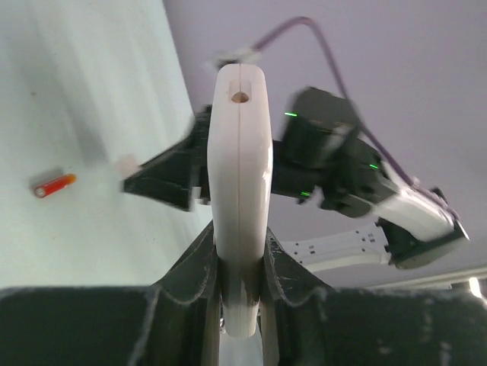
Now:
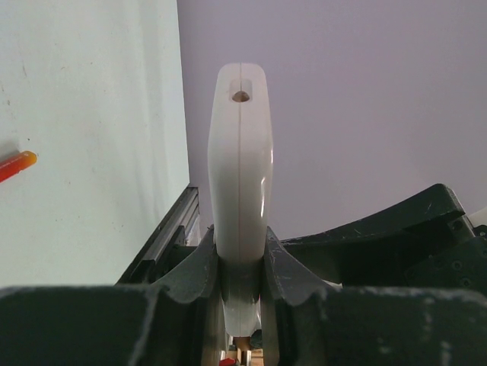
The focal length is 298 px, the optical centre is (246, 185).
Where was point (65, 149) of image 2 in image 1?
[97, 174]
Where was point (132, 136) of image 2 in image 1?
hidden
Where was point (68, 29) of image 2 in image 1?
[88, 93]
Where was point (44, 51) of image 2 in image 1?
[73, 108]
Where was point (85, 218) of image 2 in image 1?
[119, 227]
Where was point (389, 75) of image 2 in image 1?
[378, 71]
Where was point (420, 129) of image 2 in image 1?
[424, 111]
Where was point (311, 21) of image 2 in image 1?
[294, 46]
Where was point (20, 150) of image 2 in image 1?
[64, 173]
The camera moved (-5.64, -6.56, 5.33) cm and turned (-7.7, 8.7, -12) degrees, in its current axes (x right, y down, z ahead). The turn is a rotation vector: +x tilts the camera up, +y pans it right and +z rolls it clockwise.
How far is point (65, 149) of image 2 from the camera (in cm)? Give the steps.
Same point in image 1: (97, 174)
Lens distortion: small
Corrected for the turn = (97, 174) rotated by (7.7, -8.7, 12) degrees = (42, 91)
Disparity in y = 91 - 149 = -58 px
Pixels from centre = 91 - 185 = -94 px
Depth = (focal length * move down - pixels from centre * move ahead) / disparity = (298 * (-6.56) - (-94) * 5.33) / (-58) = (-1954.88 - (-501.02)) / (-58) = -1453.86 / (-58) = 25.1 cm
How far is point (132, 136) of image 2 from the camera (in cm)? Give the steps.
Same point in image 1: hidden, so can't triangulate
Depth by eye ~ 38.6 cm
